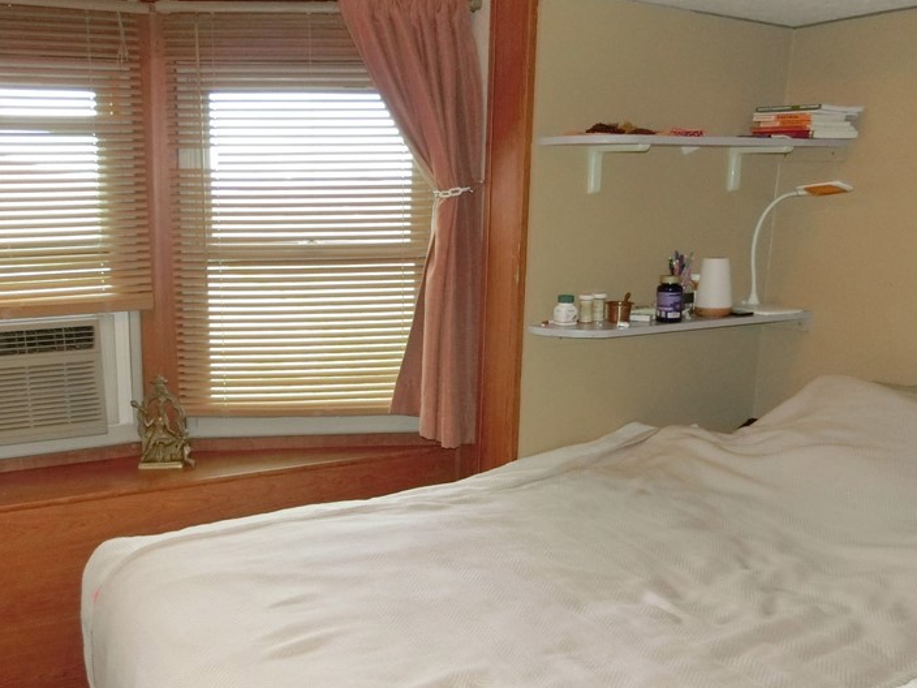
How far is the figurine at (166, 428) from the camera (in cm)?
253.1
